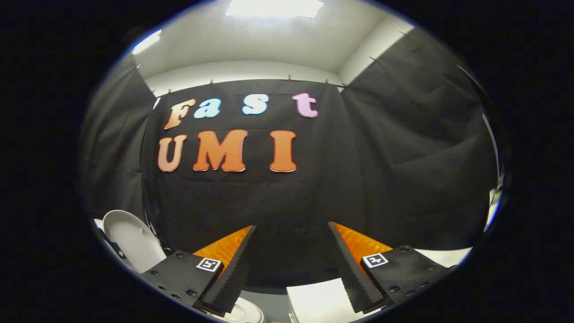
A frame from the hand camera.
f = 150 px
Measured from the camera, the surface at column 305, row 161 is 1.016 m away.
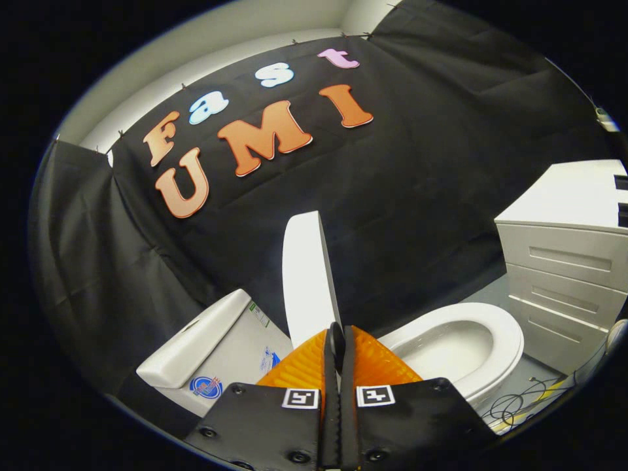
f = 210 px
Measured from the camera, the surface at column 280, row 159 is 0.905 m away.
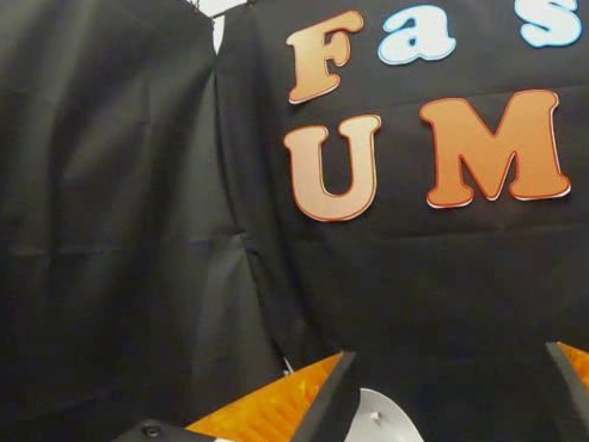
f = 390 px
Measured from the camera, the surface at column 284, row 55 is 1.283 m away.
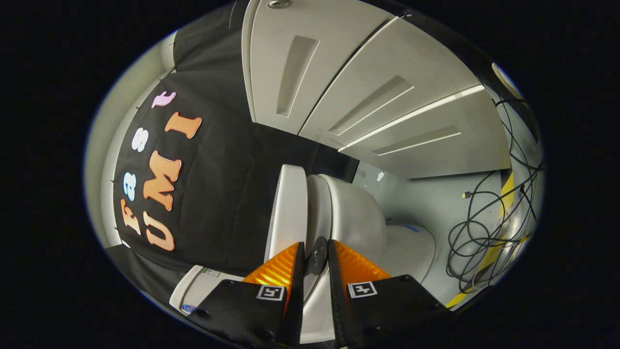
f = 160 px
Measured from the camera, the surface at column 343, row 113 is 0.257 m away.
